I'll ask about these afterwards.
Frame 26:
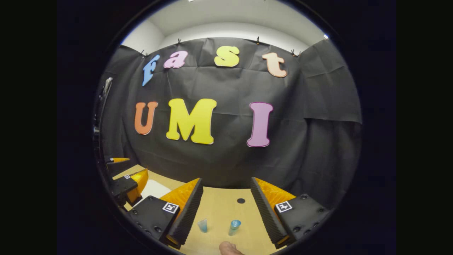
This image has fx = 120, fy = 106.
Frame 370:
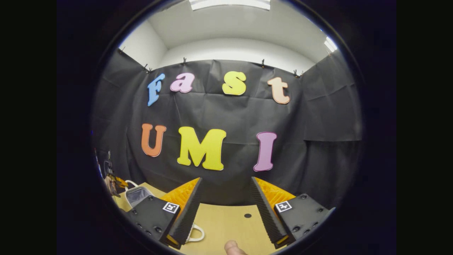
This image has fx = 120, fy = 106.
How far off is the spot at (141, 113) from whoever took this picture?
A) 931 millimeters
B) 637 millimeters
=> A
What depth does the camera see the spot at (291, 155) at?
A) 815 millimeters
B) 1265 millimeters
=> A
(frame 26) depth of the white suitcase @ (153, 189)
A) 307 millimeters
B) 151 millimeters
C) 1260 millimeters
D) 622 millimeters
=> D
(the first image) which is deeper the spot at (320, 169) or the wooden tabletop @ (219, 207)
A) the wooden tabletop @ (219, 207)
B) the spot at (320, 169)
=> B
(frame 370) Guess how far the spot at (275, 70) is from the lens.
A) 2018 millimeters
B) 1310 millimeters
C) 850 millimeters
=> C
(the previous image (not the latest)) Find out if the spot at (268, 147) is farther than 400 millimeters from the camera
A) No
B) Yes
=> B
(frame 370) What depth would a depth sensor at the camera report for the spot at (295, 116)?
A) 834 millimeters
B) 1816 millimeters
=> A
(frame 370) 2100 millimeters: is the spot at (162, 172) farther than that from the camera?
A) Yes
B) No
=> B
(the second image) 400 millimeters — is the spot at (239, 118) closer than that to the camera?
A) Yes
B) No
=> B
